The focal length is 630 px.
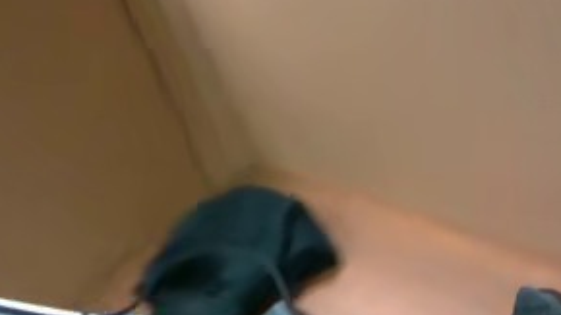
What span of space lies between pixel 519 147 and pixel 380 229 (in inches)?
12.69

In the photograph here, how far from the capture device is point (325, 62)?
892 millimetres

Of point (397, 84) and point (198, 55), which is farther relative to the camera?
point (198, 55)

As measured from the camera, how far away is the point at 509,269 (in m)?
0.839

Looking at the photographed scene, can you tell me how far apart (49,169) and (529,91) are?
0.813m

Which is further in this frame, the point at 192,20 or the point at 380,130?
the point at 192,20

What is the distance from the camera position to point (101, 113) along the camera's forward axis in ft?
3.767

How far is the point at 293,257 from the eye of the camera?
0.936 m

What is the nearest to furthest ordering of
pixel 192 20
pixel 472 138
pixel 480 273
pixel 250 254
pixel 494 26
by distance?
pixel 494 26 → pixel 472 138 → pixel 480 273 → pixel 250 254 → pixel 192 20

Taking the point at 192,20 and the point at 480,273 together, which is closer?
the point at 480,273

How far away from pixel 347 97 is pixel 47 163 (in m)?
0.557

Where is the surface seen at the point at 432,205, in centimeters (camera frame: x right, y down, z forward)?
(21.5, 6.7, 93.6)

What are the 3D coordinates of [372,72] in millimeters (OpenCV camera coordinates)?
(119, -113, 831)

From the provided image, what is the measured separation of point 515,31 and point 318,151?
526 mm

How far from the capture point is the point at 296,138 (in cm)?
112.4

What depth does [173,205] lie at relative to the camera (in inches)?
49.79

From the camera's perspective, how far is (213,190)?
1.312 meters

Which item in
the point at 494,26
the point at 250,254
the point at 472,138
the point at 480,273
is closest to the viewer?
the point at 494,26

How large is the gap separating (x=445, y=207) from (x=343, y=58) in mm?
255

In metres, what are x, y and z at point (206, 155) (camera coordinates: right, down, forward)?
(-0.155, -0.005, 1.285)

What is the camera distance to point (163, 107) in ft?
3.991

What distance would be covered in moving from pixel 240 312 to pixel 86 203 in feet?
1.366

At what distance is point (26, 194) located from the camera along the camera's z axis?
3.575ft
